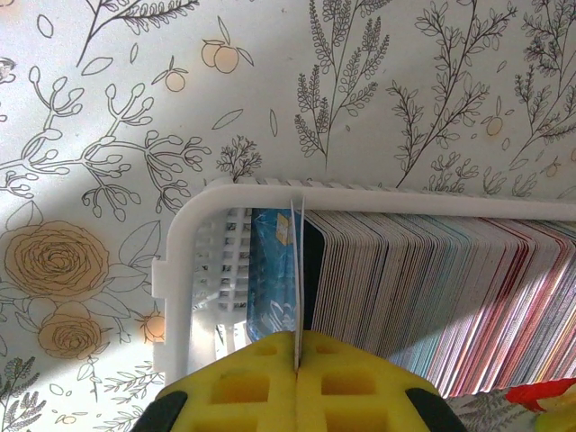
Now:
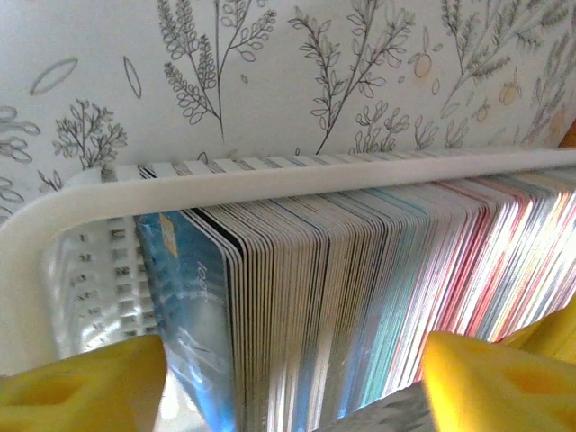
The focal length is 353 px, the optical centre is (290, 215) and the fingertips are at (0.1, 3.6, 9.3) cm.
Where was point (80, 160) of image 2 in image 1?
[229, 174]
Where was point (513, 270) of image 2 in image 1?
[557, 311]
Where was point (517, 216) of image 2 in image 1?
[559, 258]
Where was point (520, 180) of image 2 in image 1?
[567, 228]
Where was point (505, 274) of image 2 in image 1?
[548, 313]
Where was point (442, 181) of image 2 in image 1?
[489, 219]
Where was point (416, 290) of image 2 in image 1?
[456, 303]
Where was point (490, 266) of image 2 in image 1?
[530, 300]
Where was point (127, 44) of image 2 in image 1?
[274, 101]
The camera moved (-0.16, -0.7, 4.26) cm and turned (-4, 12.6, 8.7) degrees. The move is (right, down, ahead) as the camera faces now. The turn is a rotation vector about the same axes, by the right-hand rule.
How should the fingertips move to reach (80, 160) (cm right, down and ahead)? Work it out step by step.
Same point in image 1: (229, 174)
Lens distortion: small
With the camera's turn undone = (229, 174) rotated by (4, -12.6, -8.7) degrees = (136, 162)
Shift in x = 136 - 80 = 56 px
Pixels from centre = 136 - 290 = -154 px
Depth = (focal length × move right - pixels from centre × move ahead) / shift = (353 × (-0.16) - (-154) × 4.26) / 56 = (-56.48 - (-656.04)) / 56 = 599.56 / 56 = 10.7 cm
Right of the camera = (x - centre x) × depth / focal length = (80 - 290) × 10.7 / 353 = -6.4 cm
Down from the camera = (y - centre y) × depth / focal length = (160 - 215) × 10.7 / 353 = -1.7 cm
From the fingertips = (right, down, depth) - fingertips = (-6.4, -1.7, 10.7) - (0.1, 3.6, 9.3) = (-6.5, -5.3, 1.4) cm
Would closing now pinch that exact spot? no
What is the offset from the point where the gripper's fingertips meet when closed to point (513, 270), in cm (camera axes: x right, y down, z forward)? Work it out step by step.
Same point in image 1: (557, 311)
Lens distortion: small
With the camera's turn undone = (557, 311) rotated by (4, -12.6, -8.7) degrees = (457, 244)
Shift in x = 457 - 513 = -56 px
Pixels from centre = 457 - 290 = 167 px
Depth = (focal length × move right - pixels from centre × move ahead) / shift = (353 × (-0.16) - 167 × 4.26) / (-56) = (-56.48 - 711.42) / (-56) = -767.9 / (-56) = 13.7 cm
Right of the camera ≈ 8.8 cm
Down from the camera ≈ 2.2 cm
From the fingertips = (right, down, depth) - fingertips = (8.8, 2.2, 13.7) - (0.1, 3.6, 9.3) = (8.7, -1.4, 4.4) cm
Would closing now pinch that exact spot? no
